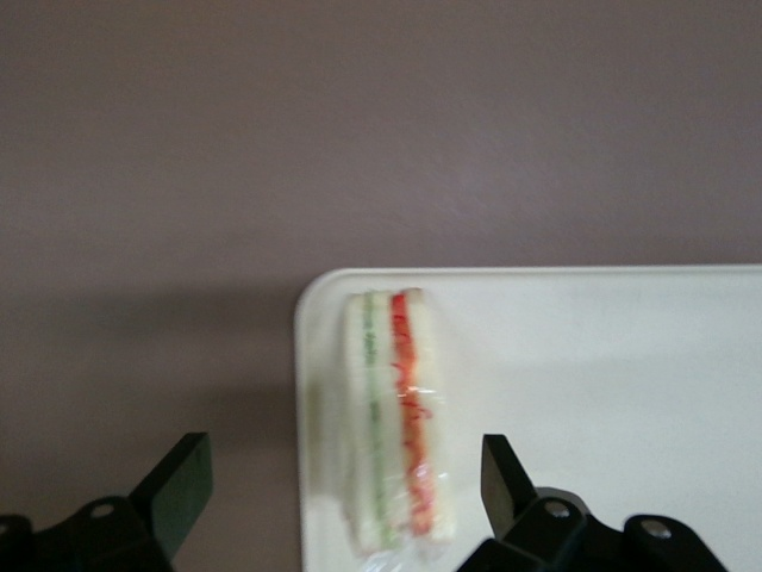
* **pixel of the sandwich:** (x=397, y=422)
* **cream tray pixel:** (x=597, y=380)
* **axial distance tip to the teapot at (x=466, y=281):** Not visible
